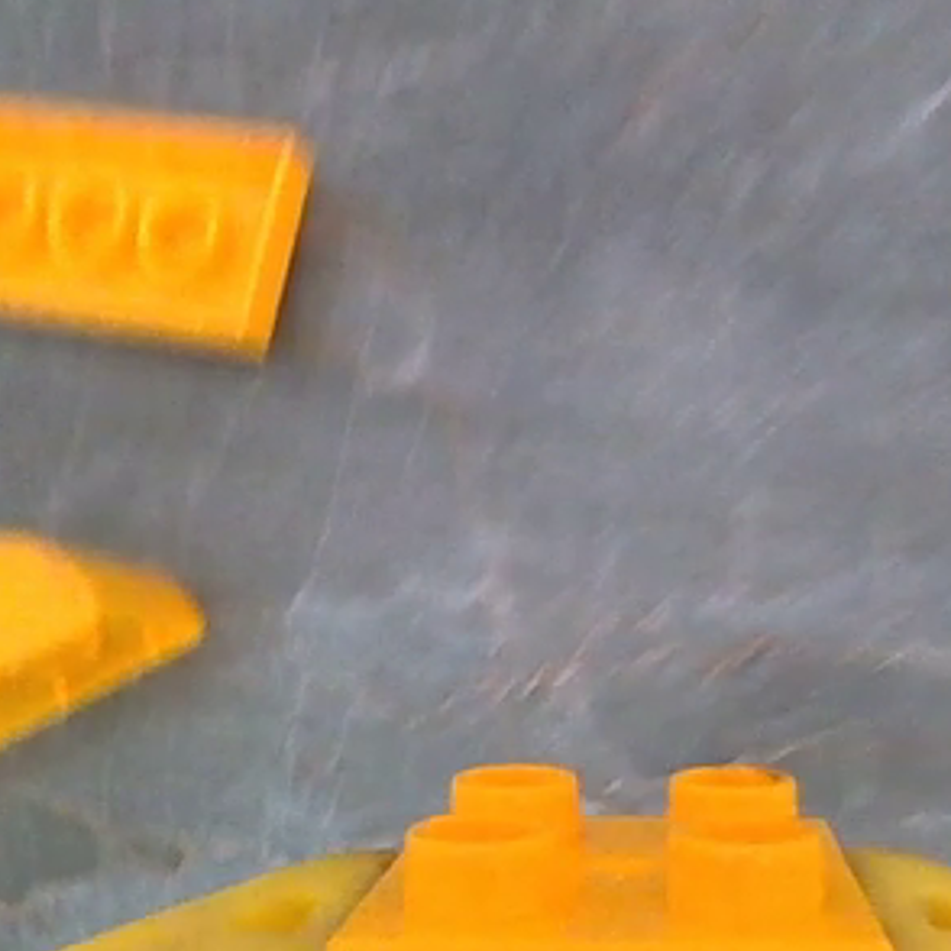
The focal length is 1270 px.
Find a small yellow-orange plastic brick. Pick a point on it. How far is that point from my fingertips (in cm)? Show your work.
Where the fingertips would meet: pixel (629, 917), depth: about 9.3 cm
Small yellow-orange plastic brick: pixel (46, 211), depth: about 20.0 cm
Forward = object depth - fingertip depth = 20.0 - 9.3 = 10.7 cm
Right of the fingertips: about -9.2 cm
Down from the fingertips: about -7.2 cm
Total distance = sqrt(forward^2 + right^2 + down^2) = sqrt(10.7^2 + (-9.2)^2 + (-7.2)^2) = 15.8 cm
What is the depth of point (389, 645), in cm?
18.9
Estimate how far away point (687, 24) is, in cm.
20.4
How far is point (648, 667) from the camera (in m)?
0.18
